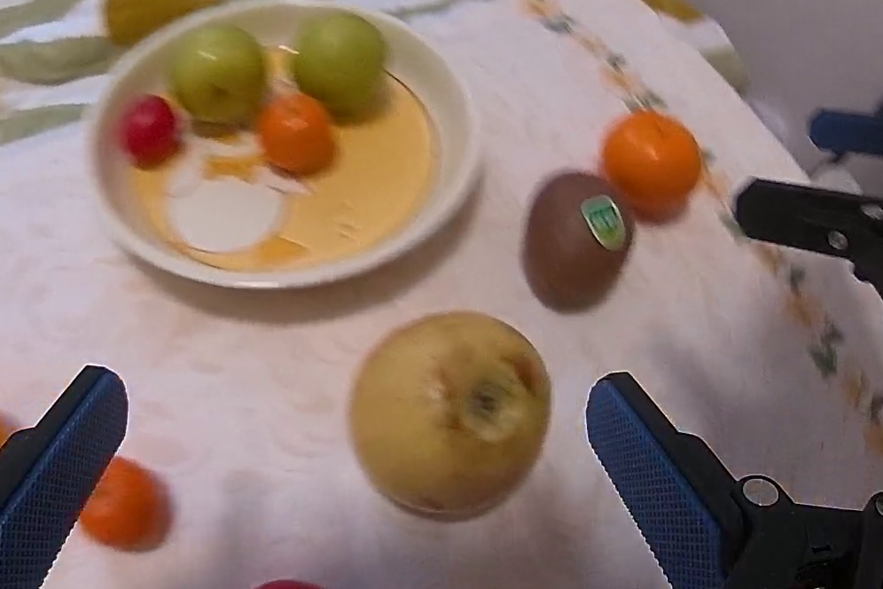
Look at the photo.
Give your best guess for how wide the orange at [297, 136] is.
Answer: The orange at [297, 136] is roughly 34 mm across.
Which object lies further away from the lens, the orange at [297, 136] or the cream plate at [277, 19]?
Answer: As for the orange at [297, 136] and the cream plate at [277, 19], the farther away is the cream plate.
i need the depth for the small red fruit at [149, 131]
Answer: Looking through the camera, the small red fruit at [149, 131] is about 260 mm away.
